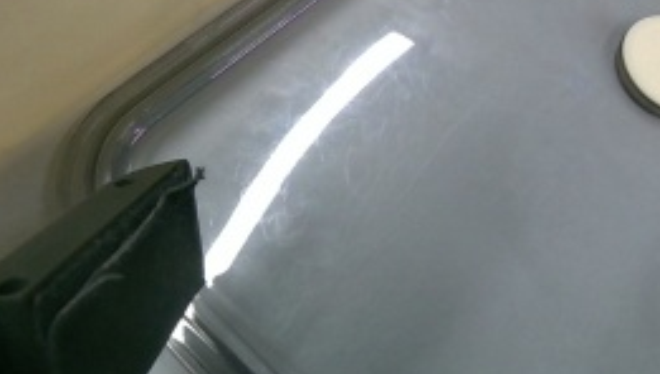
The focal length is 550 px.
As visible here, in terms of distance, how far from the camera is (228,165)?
0.142 meters

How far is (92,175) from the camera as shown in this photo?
0.456ft

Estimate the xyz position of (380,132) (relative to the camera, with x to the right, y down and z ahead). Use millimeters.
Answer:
(14, -15, 147)

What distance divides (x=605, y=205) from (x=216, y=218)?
0.337 feet

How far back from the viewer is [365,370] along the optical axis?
129 mm

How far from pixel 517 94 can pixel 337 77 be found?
5.2 cm

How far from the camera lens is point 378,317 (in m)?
0.132

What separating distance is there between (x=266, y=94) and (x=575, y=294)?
3.78 inches

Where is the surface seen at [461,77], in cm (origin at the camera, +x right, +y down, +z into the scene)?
(3.8, -3.2, 15.4)

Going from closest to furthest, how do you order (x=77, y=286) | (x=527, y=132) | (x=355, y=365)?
(x=77, y=286) < (x=355, y=365) < (x=527, y=132)

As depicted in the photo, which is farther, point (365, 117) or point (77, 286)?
point (365, 117)

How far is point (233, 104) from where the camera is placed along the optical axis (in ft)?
0.483

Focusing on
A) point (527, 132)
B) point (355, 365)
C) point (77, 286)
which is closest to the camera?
point (77, 286)

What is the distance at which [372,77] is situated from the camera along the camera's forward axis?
15.2cm

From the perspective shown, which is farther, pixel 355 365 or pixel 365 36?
pixel 365 36

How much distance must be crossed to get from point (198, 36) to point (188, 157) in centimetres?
3.5

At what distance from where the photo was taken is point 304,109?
0.148 meters

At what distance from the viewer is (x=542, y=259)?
0.453 ft

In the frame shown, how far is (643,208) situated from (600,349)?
42 millimetres

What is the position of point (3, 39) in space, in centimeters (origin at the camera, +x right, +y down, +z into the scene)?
(-6.0, -2.8, 11.0)

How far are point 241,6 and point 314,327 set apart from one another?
90 millimetres

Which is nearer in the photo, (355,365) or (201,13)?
(355,365)

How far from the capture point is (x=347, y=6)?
159mm
